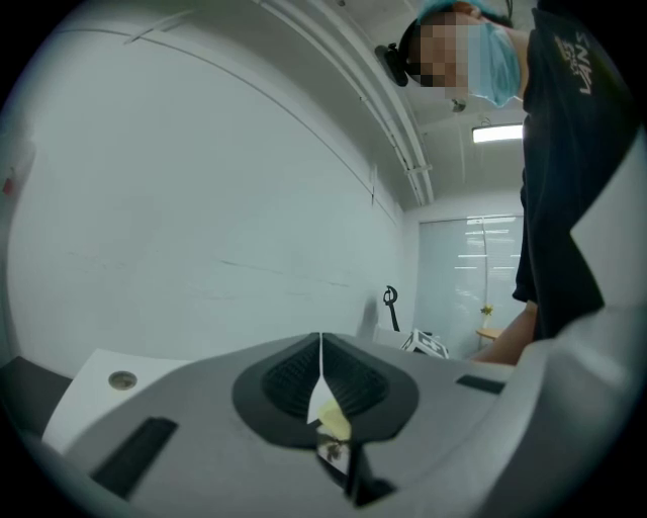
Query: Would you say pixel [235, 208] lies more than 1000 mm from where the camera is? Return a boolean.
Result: false
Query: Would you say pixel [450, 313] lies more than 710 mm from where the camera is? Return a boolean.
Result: true
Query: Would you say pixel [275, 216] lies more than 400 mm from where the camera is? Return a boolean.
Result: true
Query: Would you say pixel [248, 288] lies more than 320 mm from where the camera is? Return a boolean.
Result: true
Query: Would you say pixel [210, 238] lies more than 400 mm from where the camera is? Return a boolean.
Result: true
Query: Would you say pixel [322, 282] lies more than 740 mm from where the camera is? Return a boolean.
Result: true
